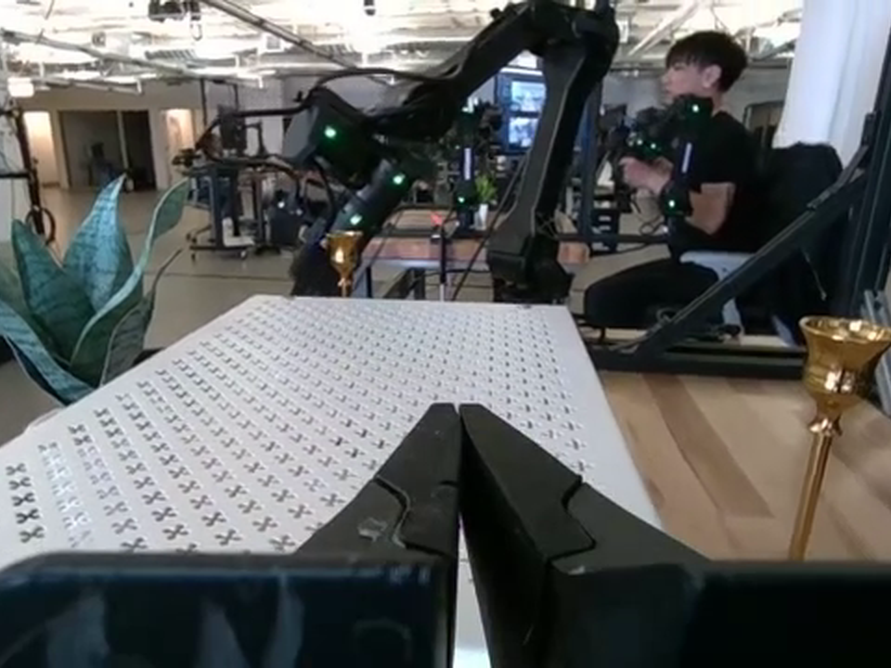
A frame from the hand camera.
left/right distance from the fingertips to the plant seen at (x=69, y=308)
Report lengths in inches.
Left: 9.3 in.

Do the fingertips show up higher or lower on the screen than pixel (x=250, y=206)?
Lower.

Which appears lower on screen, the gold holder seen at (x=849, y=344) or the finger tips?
The finger tips.

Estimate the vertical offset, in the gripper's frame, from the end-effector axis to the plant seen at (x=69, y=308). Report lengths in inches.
Down: 2.4 in.

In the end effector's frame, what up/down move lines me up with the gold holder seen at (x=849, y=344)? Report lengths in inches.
Down: 0.9 in.

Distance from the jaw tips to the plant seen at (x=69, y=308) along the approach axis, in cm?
28.5 cm.

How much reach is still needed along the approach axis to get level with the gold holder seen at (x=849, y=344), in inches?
4.5 in.

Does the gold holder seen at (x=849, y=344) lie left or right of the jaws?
Right.

